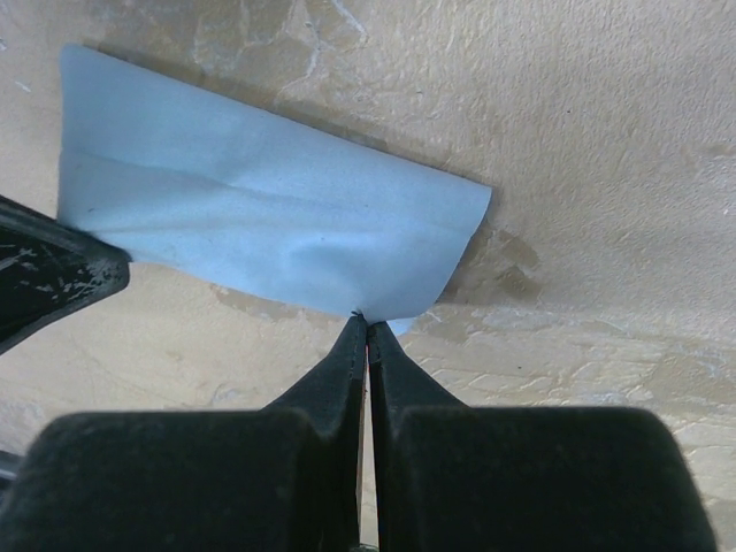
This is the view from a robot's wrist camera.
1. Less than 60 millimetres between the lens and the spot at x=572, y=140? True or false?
false
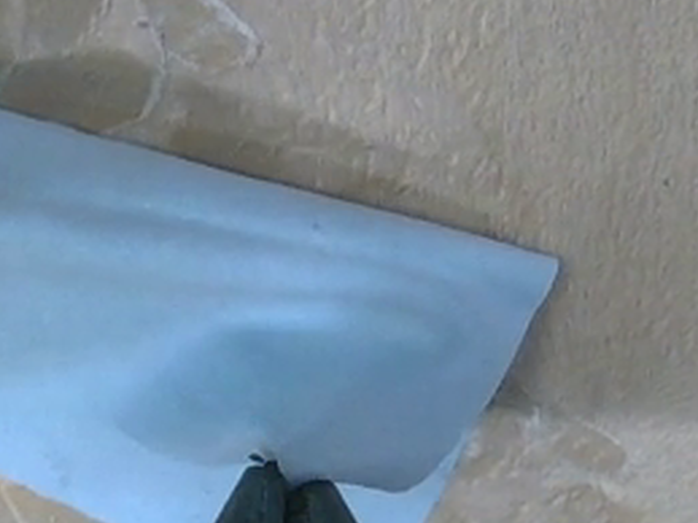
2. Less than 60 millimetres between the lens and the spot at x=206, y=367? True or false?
false
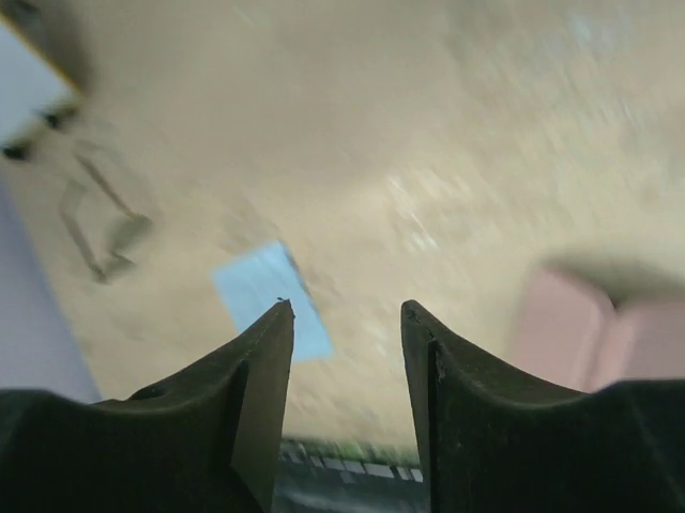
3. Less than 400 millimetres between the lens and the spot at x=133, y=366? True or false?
false
